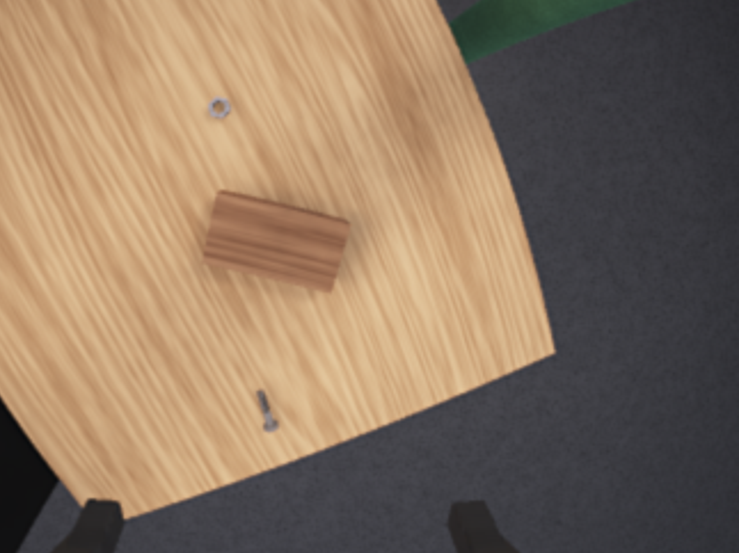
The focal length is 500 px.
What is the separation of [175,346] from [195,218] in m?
0.119

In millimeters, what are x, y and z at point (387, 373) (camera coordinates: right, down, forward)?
(18, 90, 457)

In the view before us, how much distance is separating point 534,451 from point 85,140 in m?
1.686

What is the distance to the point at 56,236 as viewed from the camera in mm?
377

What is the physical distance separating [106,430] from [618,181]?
60.00 inches

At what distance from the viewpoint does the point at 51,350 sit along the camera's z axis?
0.400 m

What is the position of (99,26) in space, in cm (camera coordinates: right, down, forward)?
(-21.2, -22.3, 34.1)

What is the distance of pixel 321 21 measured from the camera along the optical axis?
373 millimetres

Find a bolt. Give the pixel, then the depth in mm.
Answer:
(266,412), 437 mm

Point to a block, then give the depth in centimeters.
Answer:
[275,241], 38.1 centimeters

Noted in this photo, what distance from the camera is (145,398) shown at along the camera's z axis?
0.427 meters

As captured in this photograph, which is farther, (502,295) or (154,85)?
(502,295)

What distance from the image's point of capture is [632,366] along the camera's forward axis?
1612 mm

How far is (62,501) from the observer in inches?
55.89

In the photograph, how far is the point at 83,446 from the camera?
1.407ft

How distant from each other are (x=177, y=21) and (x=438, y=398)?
1.357 feet

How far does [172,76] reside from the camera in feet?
1.195
